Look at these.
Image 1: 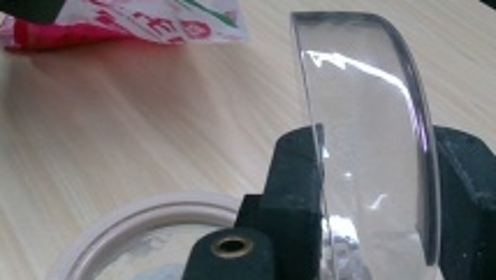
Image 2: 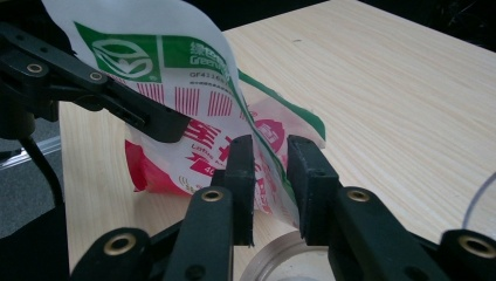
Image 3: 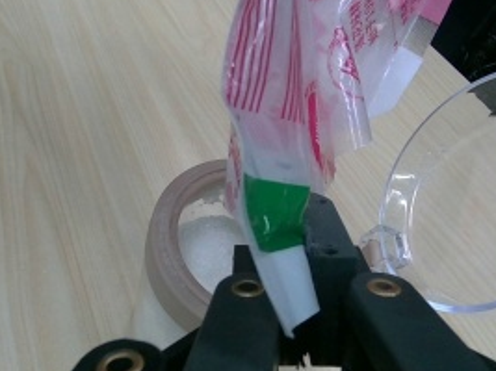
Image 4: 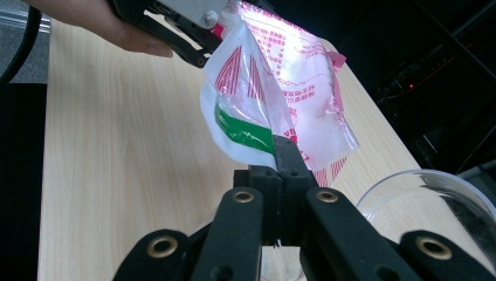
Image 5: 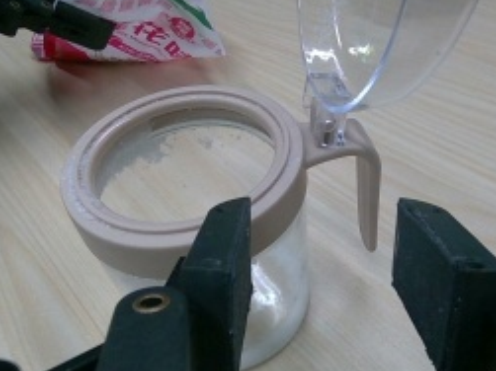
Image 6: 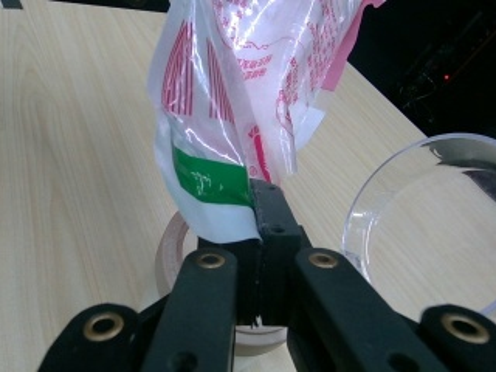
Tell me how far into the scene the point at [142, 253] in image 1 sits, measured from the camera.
It's about 18.3 cm away.
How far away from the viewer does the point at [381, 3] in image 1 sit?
I'd say 49.9 cm.
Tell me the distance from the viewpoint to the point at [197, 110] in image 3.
The camera is 33.4 cm from the point at [197, 110] in image 3.
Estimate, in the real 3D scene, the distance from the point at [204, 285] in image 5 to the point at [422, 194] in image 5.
About 20.1 cm, straight-line.
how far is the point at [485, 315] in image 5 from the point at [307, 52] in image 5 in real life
They're about 10.2 cm apart.
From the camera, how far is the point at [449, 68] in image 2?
About 36.4 cm from the camera.
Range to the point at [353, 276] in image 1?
8.3 cm or so.
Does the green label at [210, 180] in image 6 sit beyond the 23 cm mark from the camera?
No
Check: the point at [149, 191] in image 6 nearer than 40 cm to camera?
Yes
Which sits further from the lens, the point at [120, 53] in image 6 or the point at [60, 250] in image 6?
It would be the point at [120, 53] in image 6.
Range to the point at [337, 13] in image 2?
I'd say 51.0 cm.
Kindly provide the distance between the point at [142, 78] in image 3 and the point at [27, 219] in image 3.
I get 15.7 cm.
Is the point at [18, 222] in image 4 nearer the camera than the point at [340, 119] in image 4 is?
No
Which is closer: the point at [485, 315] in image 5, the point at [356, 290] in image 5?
It's the point at [485, 315] in image 5.
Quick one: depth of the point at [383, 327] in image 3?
It's about 6.2 cm away.
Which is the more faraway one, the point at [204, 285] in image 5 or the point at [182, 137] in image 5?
The point at [182, 137] in image 5 is more distant.
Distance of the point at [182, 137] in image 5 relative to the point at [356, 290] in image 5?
Close to 10.9 cm.
